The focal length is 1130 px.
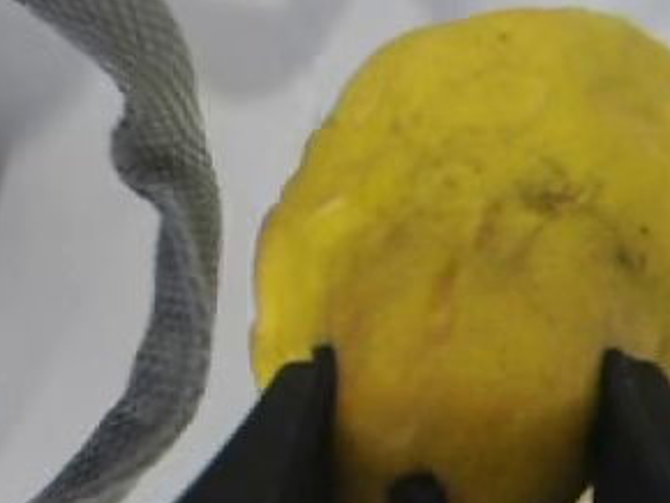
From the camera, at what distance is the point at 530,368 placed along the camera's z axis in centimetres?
10.6

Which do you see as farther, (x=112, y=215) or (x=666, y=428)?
(x=112, y=215)

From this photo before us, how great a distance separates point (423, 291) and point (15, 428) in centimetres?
17.6

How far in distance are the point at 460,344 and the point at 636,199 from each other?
0.029 metres

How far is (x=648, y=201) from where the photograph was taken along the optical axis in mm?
121

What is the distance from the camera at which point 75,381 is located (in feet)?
0.849

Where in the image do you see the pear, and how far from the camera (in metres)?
(514, 264), 0.112 metres

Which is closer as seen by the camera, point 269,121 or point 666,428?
point 666,428

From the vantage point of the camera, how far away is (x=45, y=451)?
0.866 feet

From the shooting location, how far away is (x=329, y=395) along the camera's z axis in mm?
111

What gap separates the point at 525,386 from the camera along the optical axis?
106 millimetres

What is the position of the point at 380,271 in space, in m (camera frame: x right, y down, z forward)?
(0.005, 0.002, 0.115)

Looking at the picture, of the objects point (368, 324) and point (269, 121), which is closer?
point (368, 324)

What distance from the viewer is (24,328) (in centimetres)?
25.9

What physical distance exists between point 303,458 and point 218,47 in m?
0.170

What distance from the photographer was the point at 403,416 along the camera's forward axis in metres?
0.105

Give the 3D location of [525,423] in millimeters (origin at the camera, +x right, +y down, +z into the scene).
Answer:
(18, 16, 105)
